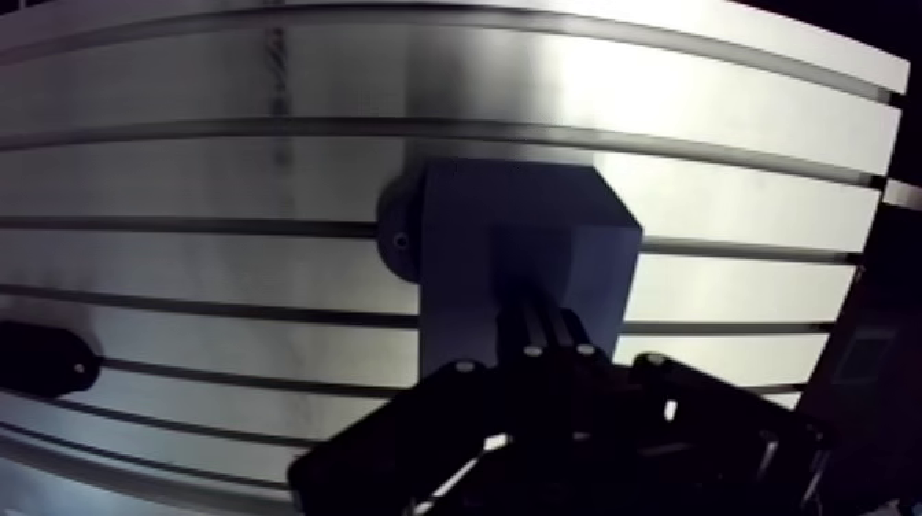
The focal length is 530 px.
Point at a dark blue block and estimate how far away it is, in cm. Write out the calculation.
Position in the image: (530, 227)
Opposite edges: (420, 266), (634, 266)
Apparent size = 634 - 420 = 214 px
Actual size ≈ 7.4 cm
Distance from the camera = focal length × actual size / apparent size = 530 × 7.4 / 214 = 18.3 cm
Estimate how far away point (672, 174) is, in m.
0.230
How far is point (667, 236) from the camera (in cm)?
24.5
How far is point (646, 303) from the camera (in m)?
0.263
